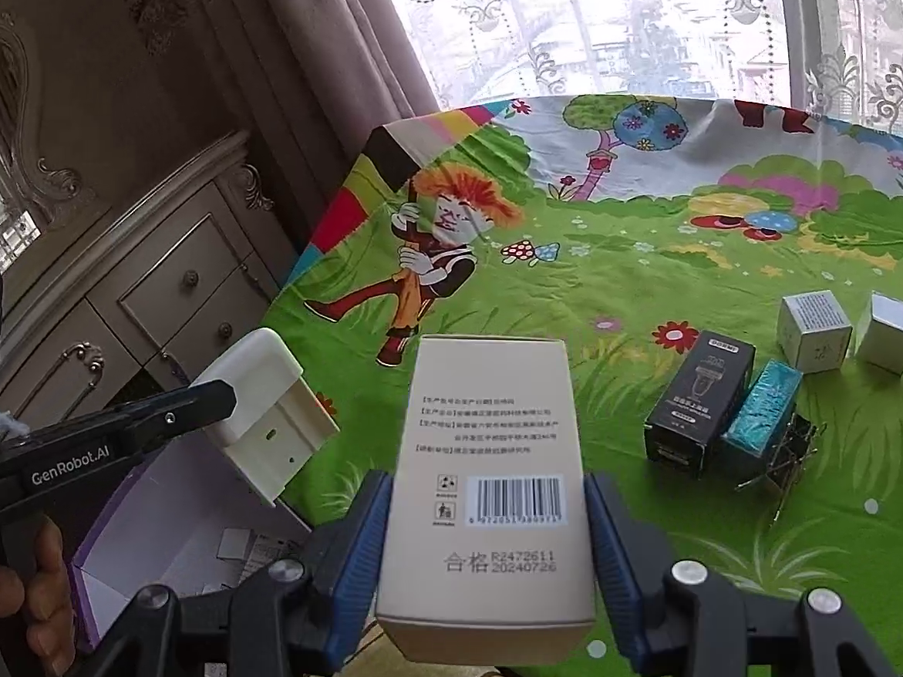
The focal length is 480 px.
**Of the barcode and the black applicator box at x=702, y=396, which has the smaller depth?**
The nearer one is the barcode.

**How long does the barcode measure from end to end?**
That's around 0.9 inches.

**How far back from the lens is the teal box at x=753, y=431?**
Its depth is about 9.1 inches.

